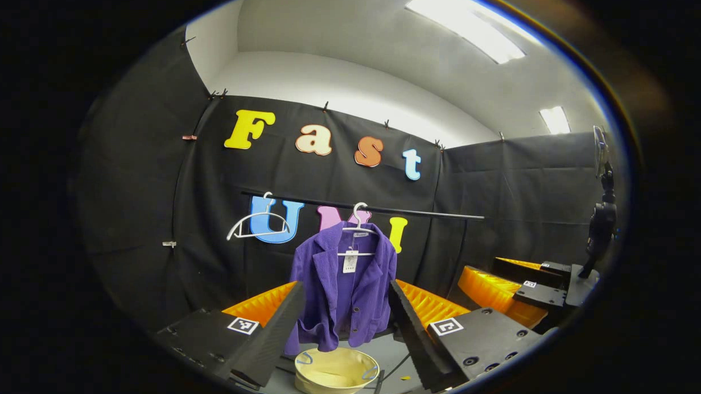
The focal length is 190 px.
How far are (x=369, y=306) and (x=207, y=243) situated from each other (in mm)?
957

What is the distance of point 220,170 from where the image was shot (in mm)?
837

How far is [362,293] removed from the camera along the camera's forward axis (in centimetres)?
59.7

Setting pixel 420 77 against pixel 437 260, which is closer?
pixel 437 260

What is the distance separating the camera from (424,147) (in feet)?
4.322

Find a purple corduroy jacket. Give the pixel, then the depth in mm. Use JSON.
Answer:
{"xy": [342, 287], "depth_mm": 577}

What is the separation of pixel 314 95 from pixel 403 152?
887 millimetres

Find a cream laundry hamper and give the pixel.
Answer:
[334,373]

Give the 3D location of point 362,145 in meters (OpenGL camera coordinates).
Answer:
(0.082, 0.391, -1.161)

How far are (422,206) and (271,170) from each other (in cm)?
106.6

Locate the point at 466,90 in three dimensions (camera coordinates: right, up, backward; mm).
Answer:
(1470, 1538, -1570)

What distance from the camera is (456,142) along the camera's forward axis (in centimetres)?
168.0

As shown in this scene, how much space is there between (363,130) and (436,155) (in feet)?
2.151

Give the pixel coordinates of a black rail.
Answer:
(427,214)

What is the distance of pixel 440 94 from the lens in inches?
71.22

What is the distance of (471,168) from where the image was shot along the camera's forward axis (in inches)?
43.03

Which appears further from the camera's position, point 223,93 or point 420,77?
point 420,77

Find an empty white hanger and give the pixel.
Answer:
(259, 224)

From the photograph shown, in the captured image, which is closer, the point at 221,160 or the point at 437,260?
the point at 221,160

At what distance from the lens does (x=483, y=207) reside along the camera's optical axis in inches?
38.70

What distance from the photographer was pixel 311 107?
1.048 metres
